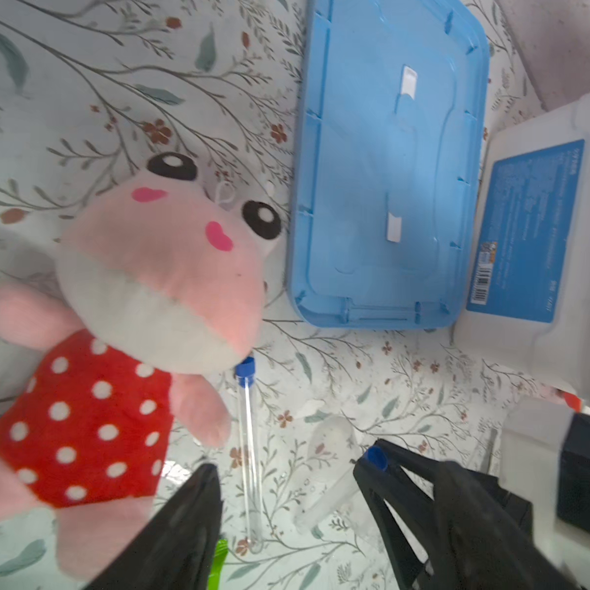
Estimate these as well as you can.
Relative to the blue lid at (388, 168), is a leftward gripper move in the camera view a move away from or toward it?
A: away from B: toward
A
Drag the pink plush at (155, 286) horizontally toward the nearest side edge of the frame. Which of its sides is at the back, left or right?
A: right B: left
A
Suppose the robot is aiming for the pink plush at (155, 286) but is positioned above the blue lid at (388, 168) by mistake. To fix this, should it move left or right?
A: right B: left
B
